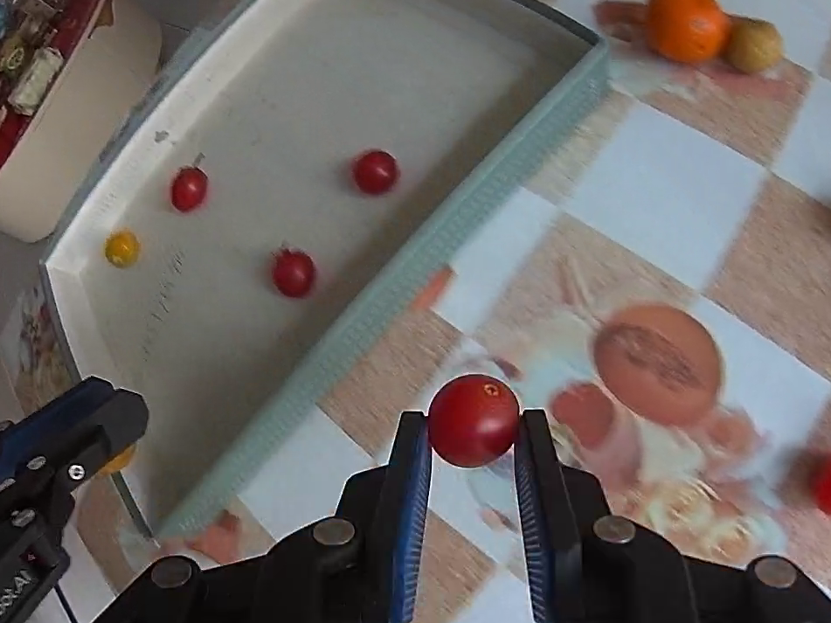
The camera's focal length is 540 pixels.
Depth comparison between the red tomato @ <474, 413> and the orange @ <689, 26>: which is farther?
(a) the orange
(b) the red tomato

(a) the orange

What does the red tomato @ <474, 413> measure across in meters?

0.020 m

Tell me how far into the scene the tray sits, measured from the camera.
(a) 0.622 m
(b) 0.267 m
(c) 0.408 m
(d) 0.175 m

(b) 0.267 m

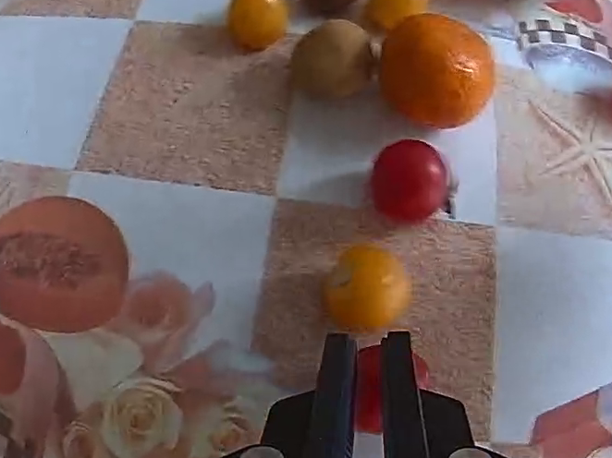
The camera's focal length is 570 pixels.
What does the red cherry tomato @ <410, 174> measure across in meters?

0.022 m

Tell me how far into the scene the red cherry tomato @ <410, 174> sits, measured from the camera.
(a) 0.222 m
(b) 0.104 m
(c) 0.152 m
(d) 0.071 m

(c) 0.152 m

